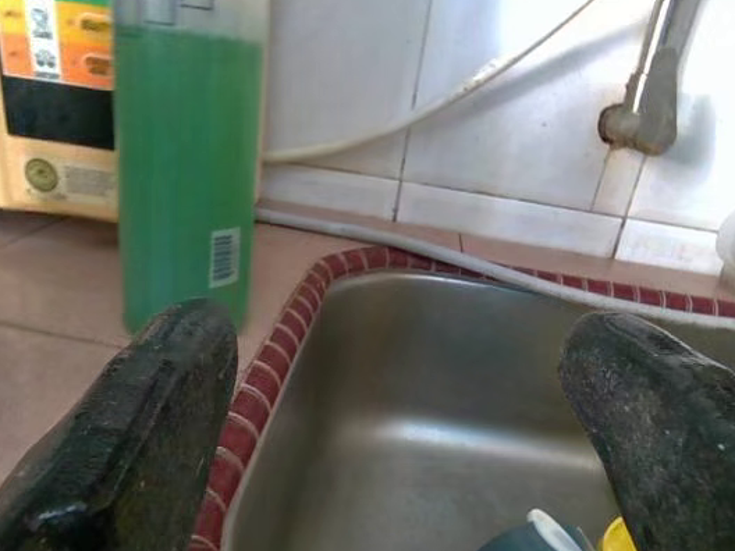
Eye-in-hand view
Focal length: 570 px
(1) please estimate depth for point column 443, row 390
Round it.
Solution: 45 cm.
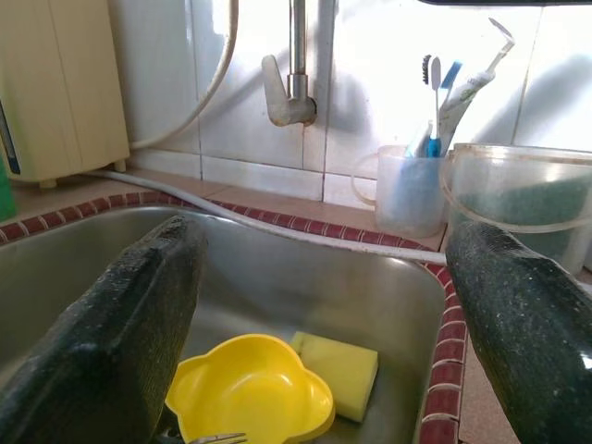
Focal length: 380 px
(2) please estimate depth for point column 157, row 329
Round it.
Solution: 7 cm.
